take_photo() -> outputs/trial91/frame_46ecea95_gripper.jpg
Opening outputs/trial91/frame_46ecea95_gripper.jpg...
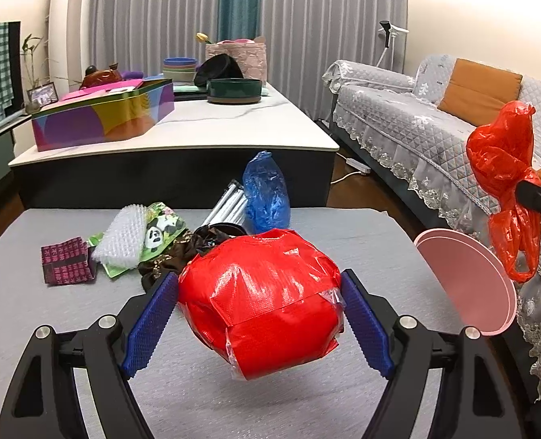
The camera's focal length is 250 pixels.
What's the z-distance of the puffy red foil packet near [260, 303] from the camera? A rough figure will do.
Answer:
Estimated at 4 in.
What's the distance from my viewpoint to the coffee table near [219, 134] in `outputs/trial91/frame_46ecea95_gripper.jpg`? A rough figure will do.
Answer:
Estimated at 13 in.
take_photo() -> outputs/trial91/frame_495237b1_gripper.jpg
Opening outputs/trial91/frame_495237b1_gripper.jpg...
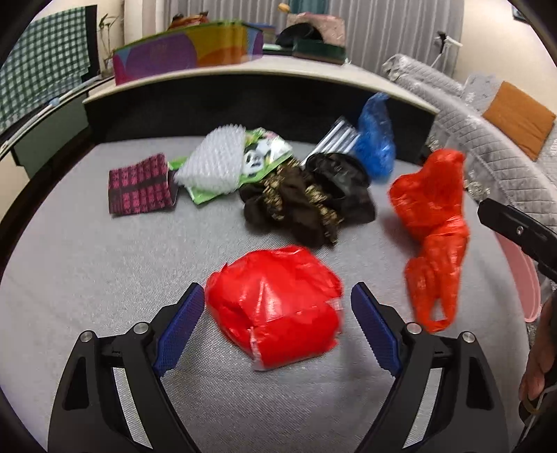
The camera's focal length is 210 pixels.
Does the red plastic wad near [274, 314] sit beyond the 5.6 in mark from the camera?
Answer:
no
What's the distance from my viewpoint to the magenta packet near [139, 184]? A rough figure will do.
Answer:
Looks like 7 in.
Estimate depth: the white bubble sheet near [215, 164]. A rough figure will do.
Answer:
About 7 in from the camera.
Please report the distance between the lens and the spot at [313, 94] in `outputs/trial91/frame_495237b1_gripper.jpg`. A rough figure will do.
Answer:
9 in, roughly.
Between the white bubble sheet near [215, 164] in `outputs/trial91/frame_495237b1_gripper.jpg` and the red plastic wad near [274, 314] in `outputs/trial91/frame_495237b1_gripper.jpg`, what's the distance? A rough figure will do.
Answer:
Estimated: 6 in.
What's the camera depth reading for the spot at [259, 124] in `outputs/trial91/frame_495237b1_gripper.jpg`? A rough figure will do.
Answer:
Looks like 10 in.
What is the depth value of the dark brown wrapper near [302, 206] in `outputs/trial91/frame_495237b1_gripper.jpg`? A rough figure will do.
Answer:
Depth: 6 in.
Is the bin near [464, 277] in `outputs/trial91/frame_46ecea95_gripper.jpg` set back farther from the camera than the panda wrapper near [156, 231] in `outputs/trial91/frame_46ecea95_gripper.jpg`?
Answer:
yes
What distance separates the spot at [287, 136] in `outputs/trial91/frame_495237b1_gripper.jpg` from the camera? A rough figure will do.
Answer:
It's about 11 in away.
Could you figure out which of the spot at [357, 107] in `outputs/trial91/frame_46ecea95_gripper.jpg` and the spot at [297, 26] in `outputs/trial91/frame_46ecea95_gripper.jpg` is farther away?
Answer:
The spot at [297, 26] in `outputs/trial91/frame_46ecea95_gripper.jpg` is more distant.
